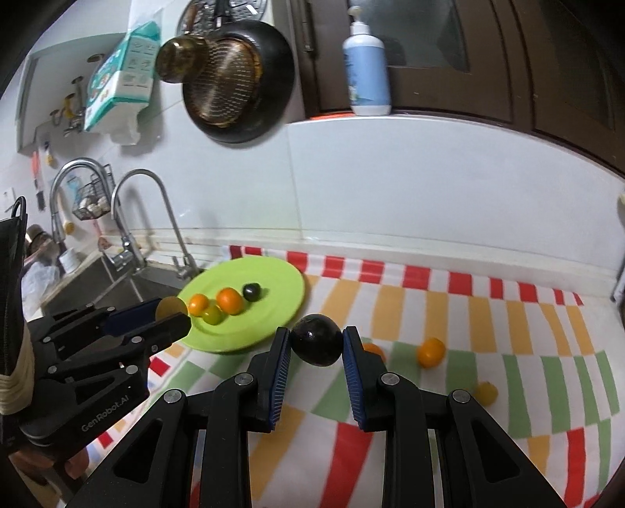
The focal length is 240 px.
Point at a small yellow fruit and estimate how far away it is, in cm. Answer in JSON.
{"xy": [485, 392], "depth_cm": 17.2}
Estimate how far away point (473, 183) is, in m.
0.28
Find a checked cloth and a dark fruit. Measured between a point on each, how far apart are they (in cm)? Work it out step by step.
Checked cloth: at (449, 332), depth: about 26.9 cm
Dark fruit: at (317, 339), depth: about 11.0 cm
Gap in the image plane: about 17.8 cm
Depth gap = 26.9 - 11.0 = 15.9 cm
Distance = sqrt(gap in the image plane^2 + depth gap^2) = sqrt(17.8^2 + 15.9^2) = 23.9 cm
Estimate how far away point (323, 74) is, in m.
0.31
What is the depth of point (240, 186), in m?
0.41
